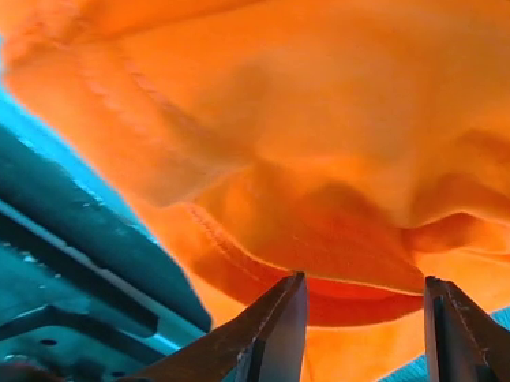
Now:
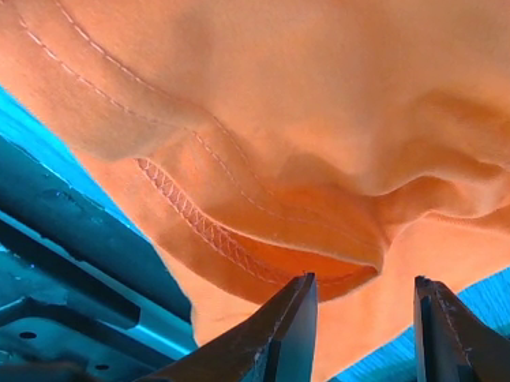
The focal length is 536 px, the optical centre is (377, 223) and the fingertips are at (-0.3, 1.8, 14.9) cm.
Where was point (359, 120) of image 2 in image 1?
[399, 160]
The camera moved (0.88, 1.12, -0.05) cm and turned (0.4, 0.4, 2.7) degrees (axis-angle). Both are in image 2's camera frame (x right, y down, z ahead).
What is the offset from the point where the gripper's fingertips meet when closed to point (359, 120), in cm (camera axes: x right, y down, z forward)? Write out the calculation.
Match in image 1: (399, 160)
Lens distortion: small
Without the rotation = (399, 160) rotated by (-0.4, -0.4, -2.7) degrees = (392, 163)
Shift in y = 163 - 120 = 43 px
Pixels from centre = 163 - 223 = -60 px
Depth = (focal length · move down - pixels from centre · move ahead) / shift = (536 · 1.12 - (-60) · (-0.05)) / 43 = (600.32 - 3) / 43 = 597.32 / 43 = 13.9 cm
Right of the camera = (x - centre x) · depth / focal length = (359 - 377) · 13.9 / 536 = -0.5 cm
Down from the camera = (y - centre y) · depth / focal length = (120 - 223) · 13.9 / 536 = -2.7 cm
Offset = (right, down, depth) - fingertips = (-0.5, -2.7, 13.9) - (-0.3, 1.8, 14.9) = (-0.2, -4.5, -1.0) cm
Between the fingers? no
